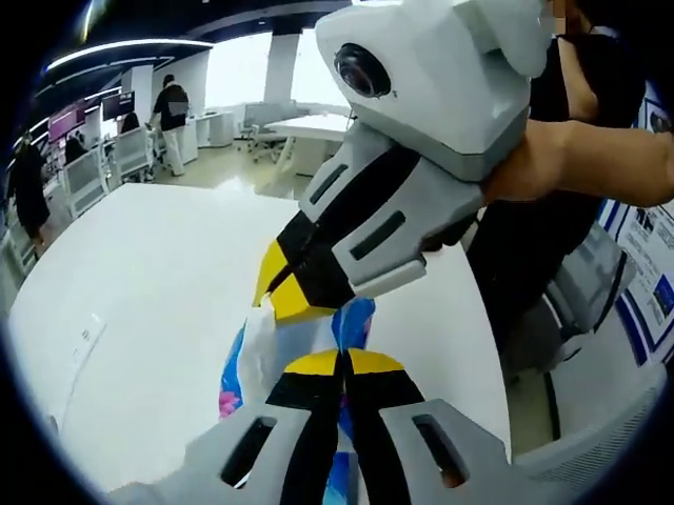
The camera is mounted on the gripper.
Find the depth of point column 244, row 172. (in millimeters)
2645 mm
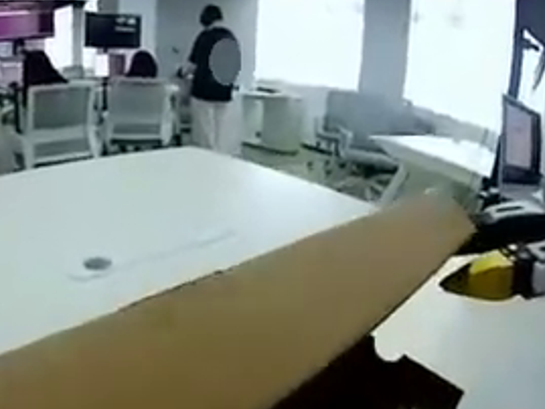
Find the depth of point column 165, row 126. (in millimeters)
3419 mm
